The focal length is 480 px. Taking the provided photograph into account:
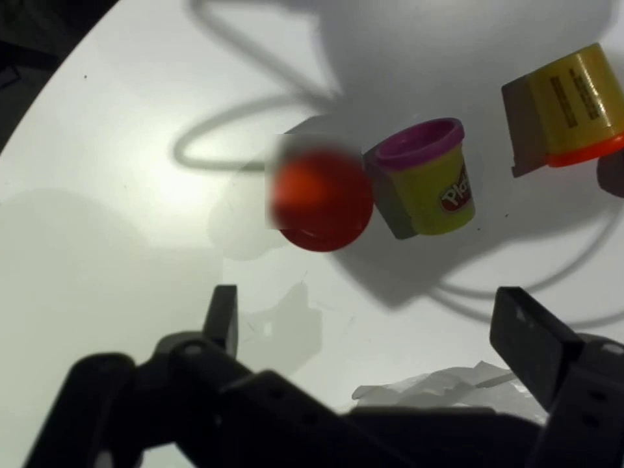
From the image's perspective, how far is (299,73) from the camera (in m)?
0.289

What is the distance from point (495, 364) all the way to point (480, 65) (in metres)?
0.205

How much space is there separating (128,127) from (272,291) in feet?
0.464

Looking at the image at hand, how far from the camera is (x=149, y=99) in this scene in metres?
0.285

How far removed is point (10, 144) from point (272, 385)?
279 mm

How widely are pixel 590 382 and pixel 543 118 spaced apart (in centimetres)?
22.5

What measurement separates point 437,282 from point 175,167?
0.190m

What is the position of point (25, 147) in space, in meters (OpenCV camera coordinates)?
(-0.180, -0.055, 0.287)

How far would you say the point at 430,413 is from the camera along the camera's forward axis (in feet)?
0.324

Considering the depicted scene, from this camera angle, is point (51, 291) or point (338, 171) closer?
point (338, 171)

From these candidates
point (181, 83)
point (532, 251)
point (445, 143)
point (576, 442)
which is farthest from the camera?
point (532, 251)

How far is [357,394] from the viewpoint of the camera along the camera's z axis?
1.147 feet

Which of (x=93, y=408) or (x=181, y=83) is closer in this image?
(x=93, y=408)

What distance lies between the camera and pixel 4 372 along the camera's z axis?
1.068ft

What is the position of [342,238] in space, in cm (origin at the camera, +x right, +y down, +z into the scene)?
(1.3, 0.2, 20.7)

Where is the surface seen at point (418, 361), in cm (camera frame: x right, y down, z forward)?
(7.5, 9.1, 34.7)

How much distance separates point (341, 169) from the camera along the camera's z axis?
0.197 metres

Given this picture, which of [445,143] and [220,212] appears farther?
[220,212]

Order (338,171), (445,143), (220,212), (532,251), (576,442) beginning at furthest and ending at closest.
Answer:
(532,251)
(220,212)
(445,143)
(338,171)
(576,442)

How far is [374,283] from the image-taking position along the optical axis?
1.079ft

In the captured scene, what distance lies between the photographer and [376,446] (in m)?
0.077

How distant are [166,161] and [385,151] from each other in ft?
0.445

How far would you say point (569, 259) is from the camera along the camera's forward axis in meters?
0.334
